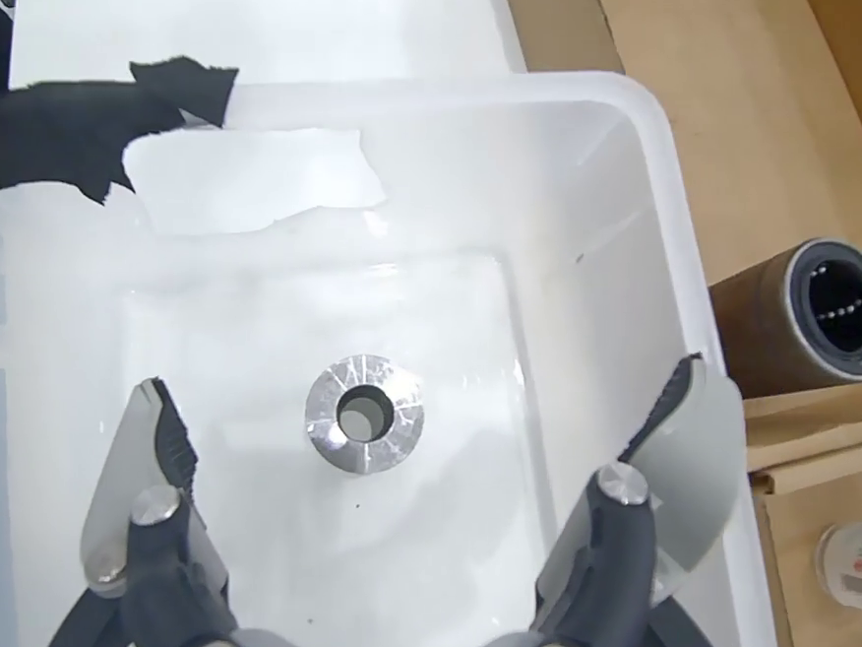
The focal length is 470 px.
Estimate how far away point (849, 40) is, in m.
0.251
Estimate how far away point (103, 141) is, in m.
0.120
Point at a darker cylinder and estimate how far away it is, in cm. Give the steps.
Location: (830, 294)
Opposite edges: (793, 249), (825, 386)
Size in pixels = √((825 - 793)² + (386 - 249)²) = 141 px
Physical size ≈ 4.8 cm
Distance from the camera = focal length · physical size / size in pixels = 470 · 4.8 / 141 = 16.0 cm
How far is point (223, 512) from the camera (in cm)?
18.7
